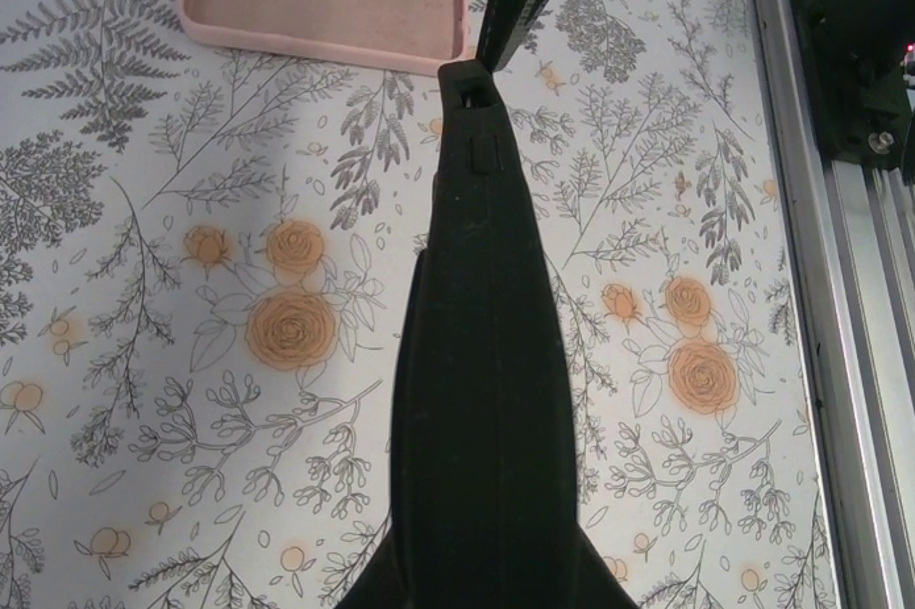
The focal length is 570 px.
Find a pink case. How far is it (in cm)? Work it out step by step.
Pixel: (377, 32)
Opposite edges: (190, 36), (466, 36)
Span in pixels = 466 − 190 = 276 px
True span ≈ 14.9 cm
Depth = focal length × true span ÷ span in pixels = 570 × 14.9 ÷ 276 = 30.8 cm
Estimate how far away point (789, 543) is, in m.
0.27
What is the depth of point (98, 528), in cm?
21.5
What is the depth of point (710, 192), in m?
0.33
